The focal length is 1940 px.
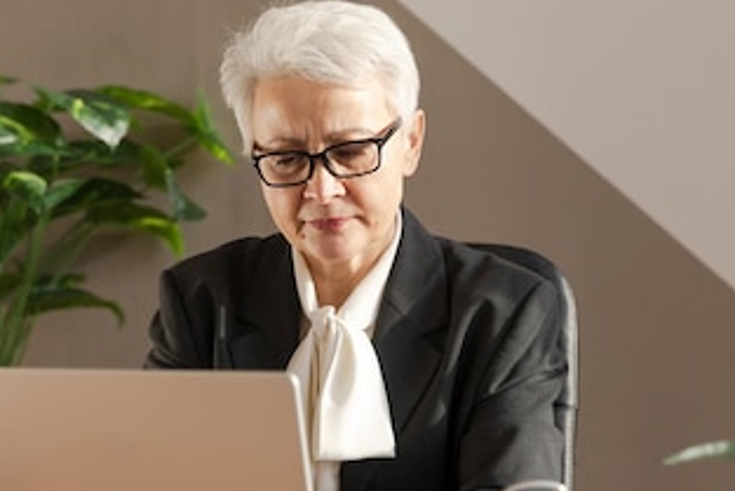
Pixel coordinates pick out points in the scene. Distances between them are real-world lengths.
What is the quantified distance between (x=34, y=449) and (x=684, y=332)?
2.24 metres

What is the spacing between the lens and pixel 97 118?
3.58 meters

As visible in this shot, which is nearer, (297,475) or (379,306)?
(297,475)

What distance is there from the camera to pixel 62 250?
12.9 ft

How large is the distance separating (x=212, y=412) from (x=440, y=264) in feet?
2.66

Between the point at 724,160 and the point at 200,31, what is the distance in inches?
42.8

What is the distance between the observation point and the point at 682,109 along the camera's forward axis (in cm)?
377

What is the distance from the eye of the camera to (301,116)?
2.37 metres

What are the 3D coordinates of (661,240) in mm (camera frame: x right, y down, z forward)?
(574, -9, 3787)

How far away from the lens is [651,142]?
379cm

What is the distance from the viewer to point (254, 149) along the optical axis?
241 centimetres

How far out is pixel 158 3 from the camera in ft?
13.0

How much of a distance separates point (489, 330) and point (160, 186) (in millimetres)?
1552

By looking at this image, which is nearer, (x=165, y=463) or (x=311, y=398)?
(x=165, y=463)

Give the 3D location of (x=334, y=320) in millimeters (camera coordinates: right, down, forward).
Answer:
(-40, 90, 2331)

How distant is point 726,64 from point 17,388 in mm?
2302

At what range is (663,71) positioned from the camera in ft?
12.4

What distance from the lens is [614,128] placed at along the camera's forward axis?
12.5ft

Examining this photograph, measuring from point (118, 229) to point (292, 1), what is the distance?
1.94 feet

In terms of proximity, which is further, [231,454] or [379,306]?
[379,306]

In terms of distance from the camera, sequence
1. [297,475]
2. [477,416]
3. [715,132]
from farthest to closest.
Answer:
[715,132]
[477,416]
[297,475]

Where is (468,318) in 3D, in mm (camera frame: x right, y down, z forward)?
(120, 86, 2303)

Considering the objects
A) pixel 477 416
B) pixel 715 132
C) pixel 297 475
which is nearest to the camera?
pixel 297 475
